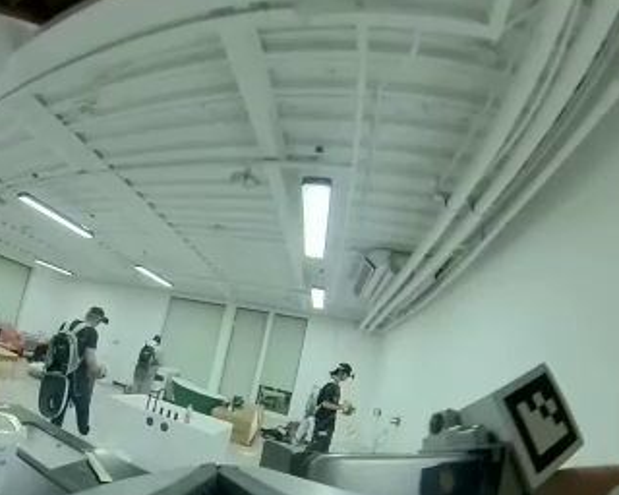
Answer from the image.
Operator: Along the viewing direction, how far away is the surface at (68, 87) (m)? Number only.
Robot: 1.56
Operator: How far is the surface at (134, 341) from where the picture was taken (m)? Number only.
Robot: 3.87
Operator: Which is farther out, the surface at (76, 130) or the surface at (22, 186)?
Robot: surface at (22, 186)
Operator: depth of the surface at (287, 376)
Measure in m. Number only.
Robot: 4.16
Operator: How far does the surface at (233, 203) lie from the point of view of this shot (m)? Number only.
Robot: 2.94
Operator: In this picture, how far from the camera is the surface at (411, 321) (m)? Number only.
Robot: 3.94
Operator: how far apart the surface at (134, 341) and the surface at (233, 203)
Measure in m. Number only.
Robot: 2.89
